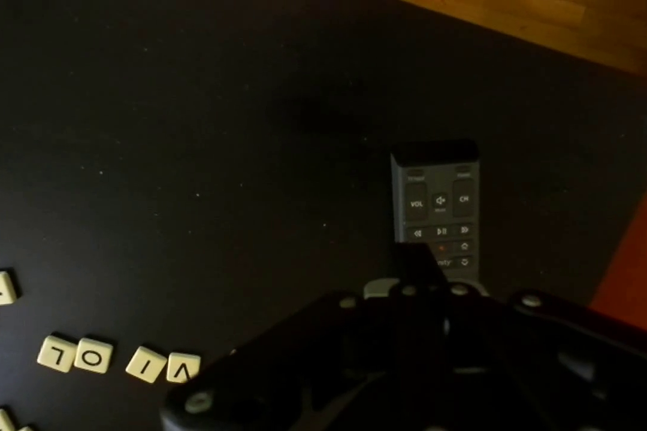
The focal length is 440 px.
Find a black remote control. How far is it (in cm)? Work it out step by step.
Position in the image: (434, 166)
Edges: (394, 210), (478, 210)
Span in pixels = 478 − 394 = 84 px
Physical span ≈ 4.8 cm
Depth = focal length × physical span / span in pixels = 440 × 4.8 / 84 = 25.1 cm
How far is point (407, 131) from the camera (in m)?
0.243
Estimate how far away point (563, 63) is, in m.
0.237
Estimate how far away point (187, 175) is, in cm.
24.2
